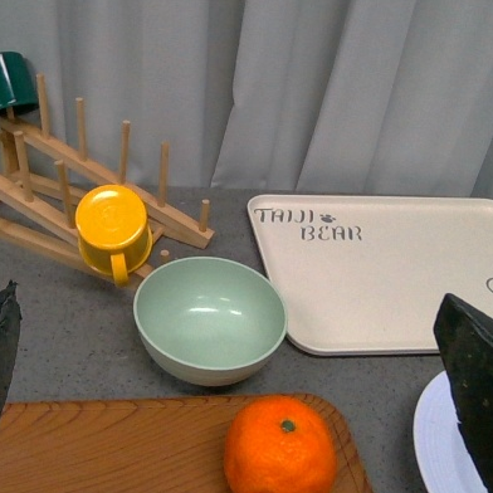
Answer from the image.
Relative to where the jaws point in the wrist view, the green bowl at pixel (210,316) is 0.27 meters down.
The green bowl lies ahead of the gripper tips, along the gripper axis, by 0.30 meters.
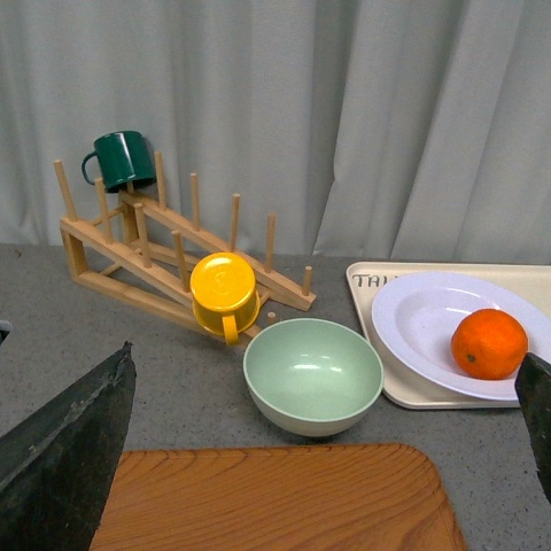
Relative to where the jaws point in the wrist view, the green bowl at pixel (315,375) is 0.27 meters down.
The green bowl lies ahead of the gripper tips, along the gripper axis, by 0.30 meters.
